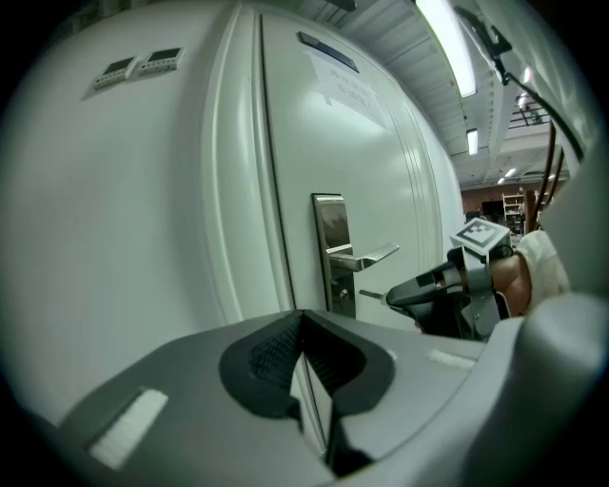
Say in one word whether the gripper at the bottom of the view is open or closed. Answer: Closed
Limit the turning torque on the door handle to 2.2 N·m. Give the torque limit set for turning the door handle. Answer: 2.2 N·m
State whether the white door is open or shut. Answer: It is shut.
Quick one: depth of the lock plate located at (329, 250)? Roughly is fine. Answer in a sentence. Answer: The z-distance from the camera to the lock plate located at (329, 250) is 24 cm.
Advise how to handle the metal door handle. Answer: Grip the lever towards its free end and press it down gently before moving the door.
